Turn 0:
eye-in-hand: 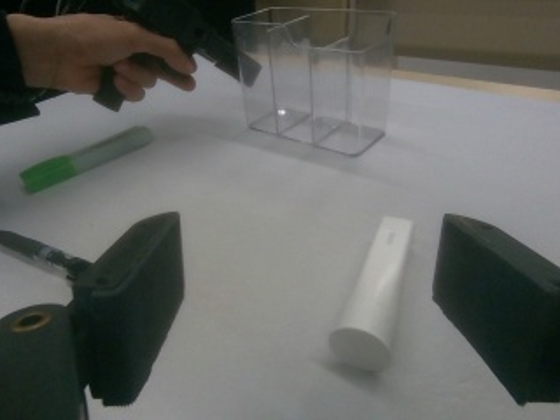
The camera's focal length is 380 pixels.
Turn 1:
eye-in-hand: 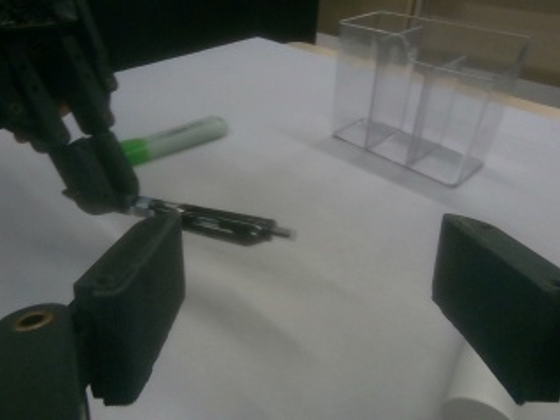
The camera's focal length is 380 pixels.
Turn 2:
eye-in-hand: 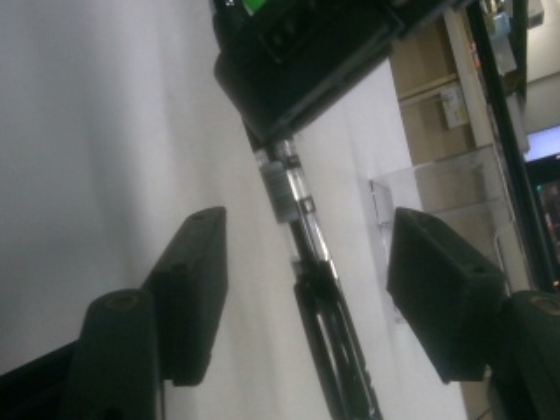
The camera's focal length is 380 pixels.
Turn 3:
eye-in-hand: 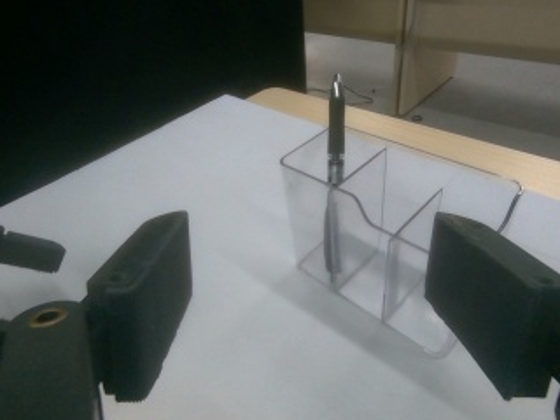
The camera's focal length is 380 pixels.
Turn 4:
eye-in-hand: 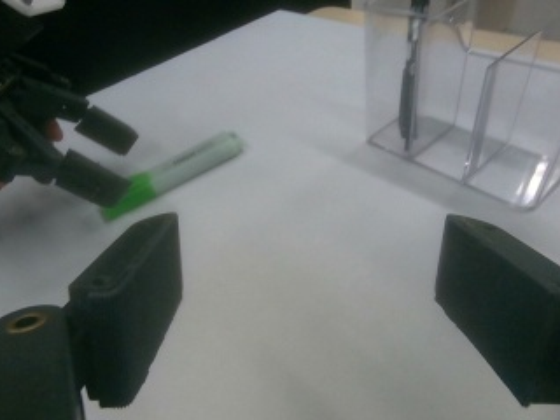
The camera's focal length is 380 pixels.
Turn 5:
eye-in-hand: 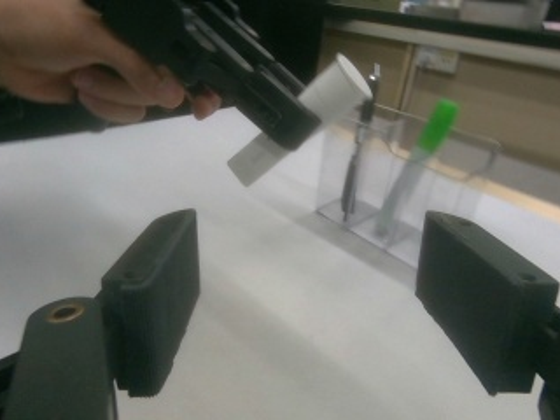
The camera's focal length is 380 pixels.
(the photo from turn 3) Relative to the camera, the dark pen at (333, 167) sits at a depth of 10.6 in.
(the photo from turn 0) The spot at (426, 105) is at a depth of 15.8 in.
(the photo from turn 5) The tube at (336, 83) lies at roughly 7.6 in from the camera.
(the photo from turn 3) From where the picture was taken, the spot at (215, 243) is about 13.5 in away.
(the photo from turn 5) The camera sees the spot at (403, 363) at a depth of 9.1 in.
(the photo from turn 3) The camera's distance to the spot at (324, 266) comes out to 10.9 in.
